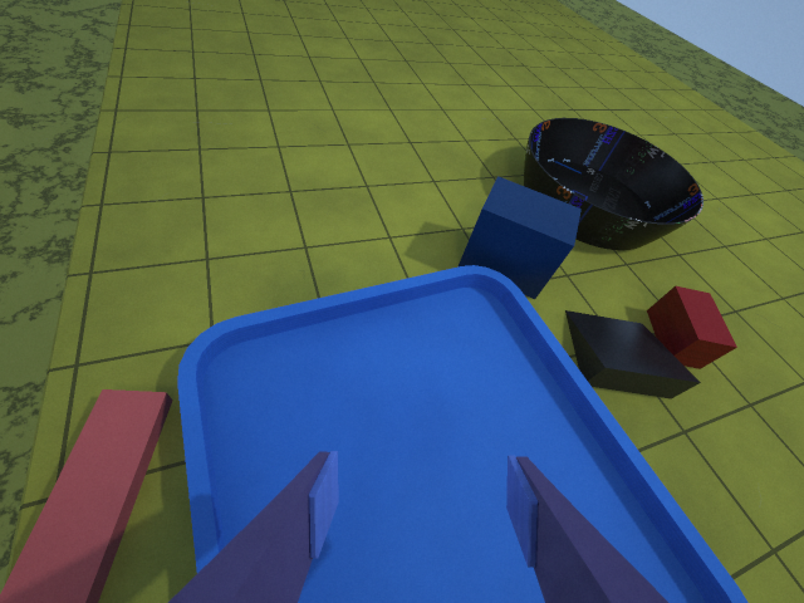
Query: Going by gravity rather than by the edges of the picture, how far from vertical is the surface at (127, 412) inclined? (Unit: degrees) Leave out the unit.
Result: 90
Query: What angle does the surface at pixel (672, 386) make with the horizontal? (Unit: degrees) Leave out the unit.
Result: 90
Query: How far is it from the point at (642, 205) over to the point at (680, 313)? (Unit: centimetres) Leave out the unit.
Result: 15.2
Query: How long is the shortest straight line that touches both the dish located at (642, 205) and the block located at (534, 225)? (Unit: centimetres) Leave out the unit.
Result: 3.2
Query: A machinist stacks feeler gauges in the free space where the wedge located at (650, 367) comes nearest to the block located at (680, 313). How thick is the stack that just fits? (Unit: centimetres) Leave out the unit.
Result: 0.6
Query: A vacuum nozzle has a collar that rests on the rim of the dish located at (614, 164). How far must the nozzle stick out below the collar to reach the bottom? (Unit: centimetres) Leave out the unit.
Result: 3.6
